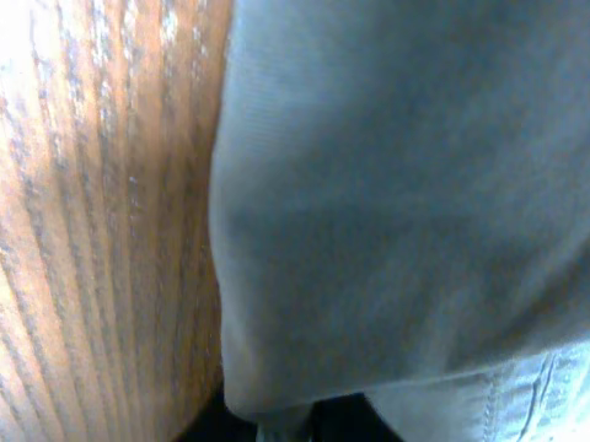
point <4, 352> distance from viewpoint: 76 millimeters.
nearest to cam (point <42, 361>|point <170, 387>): Point <42, 361>.
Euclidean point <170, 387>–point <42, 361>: 34 millimeters.
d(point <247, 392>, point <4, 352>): 50 millimeters.
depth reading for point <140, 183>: 62 millimeters.
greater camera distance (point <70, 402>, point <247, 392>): Point <70, 402>.
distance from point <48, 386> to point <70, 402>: 9 millimeters.
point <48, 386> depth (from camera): 87 millimeters.
